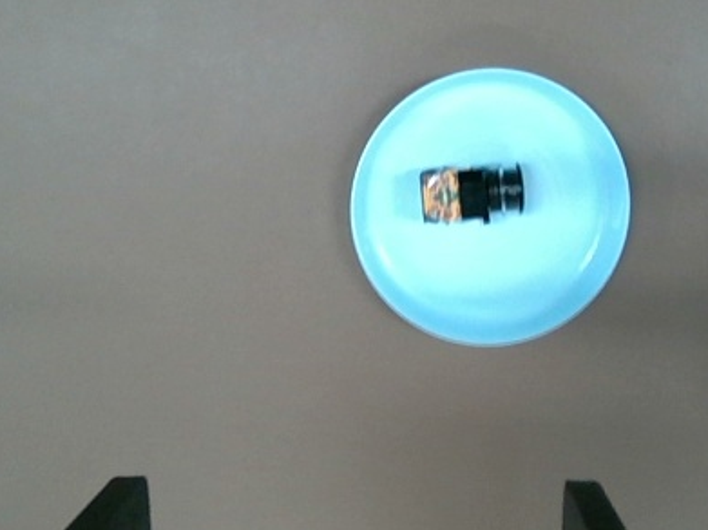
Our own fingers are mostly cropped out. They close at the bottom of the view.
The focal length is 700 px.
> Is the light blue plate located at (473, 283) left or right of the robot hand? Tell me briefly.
Going by the photo, right.
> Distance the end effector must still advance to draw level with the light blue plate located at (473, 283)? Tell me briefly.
Roughly 33 centimeters.
